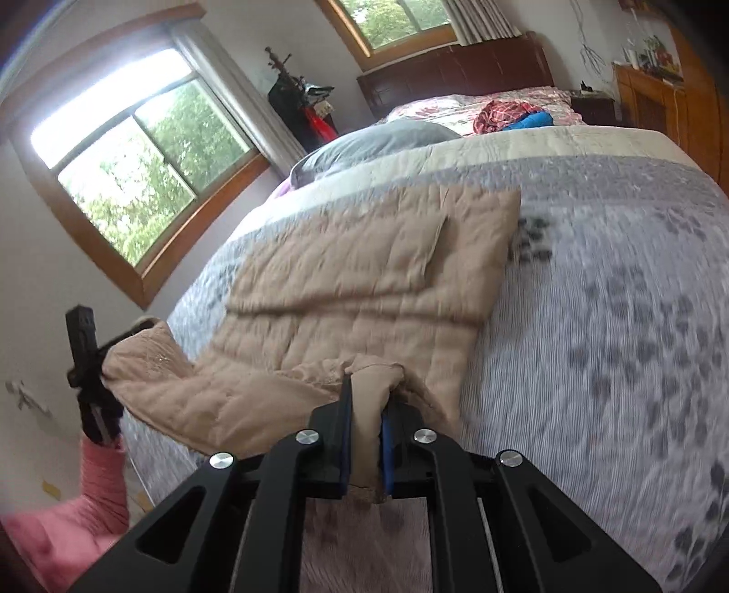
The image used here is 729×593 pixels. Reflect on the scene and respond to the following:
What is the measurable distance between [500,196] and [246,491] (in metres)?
0.385

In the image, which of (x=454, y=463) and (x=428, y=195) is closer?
(x=454, y=463)

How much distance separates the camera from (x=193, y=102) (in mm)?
1392

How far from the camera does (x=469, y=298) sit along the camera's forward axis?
25.0 cm

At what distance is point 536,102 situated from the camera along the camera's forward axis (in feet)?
4.053

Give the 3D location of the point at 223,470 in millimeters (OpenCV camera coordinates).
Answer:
(-39, 43, 61)

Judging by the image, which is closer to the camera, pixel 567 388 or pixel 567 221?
pixel 567 388

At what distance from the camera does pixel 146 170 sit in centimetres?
122.5

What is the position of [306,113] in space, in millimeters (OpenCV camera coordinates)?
(-511, -1732, 1959)

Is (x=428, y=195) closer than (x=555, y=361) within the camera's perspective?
No

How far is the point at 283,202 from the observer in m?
0.900

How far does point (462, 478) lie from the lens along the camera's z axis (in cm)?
5.9

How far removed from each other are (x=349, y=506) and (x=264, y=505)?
20.2cm

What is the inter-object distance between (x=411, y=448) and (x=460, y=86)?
2.765 metres

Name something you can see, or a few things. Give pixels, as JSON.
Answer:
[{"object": "pink sleeve", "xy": [103, 475]}]

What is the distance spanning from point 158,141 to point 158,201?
0.470 meters

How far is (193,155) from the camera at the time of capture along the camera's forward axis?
1.507 m

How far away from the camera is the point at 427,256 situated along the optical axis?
0.302 m
